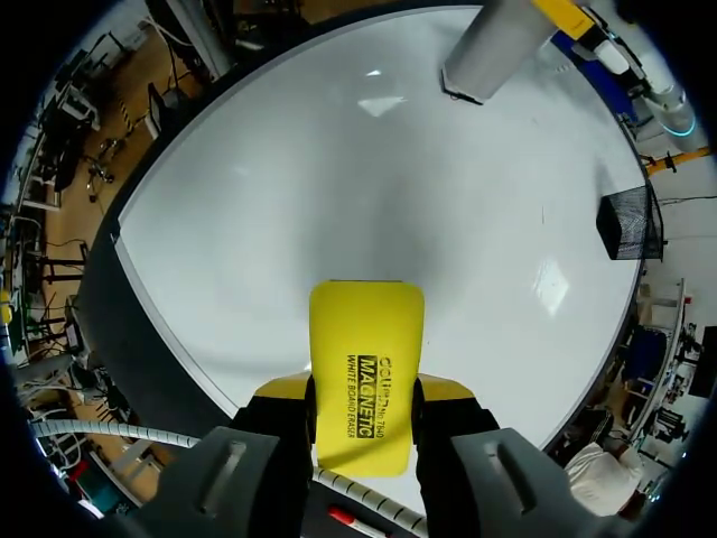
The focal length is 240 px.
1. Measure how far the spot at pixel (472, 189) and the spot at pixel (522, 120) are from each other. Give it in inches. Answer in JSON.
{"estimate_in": 5}
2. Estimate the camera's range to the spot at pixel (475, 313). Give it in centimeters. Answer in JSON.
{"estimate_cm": 18}
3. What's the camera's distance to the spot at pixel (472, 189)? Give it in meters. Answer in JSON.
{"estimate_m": 0.18}
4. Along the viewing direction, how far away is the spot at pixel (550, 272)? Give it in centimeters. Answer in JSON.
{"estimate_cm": 18}
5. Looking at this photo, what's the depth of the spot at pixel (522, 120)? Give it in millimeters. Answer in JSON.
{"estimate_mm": 181}
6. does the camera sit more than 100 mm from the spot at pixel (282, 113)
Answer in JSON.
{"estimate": true}
